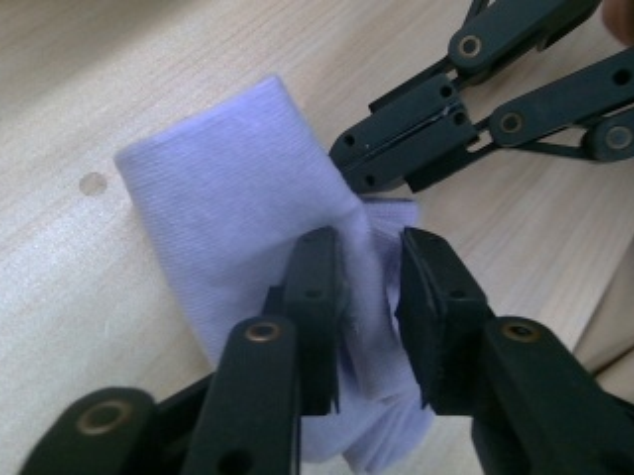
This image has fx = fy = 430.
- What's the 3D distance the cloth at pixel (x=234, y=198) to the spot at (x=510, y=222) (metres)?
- Around 0.12 m.
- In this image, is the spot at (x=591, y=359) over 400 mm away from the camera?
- No
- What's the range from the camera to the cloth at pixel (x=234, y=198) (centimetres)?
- The depth is 8 cm.
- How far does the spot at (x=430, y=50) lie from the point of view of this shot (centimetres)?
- Roughly 16 cm.
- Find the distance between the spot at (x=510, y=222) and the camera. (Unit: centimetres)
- The camera is 16 cm from the spot at (x=510, y=222).
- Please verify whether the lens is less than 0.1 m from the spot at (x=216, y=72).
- No
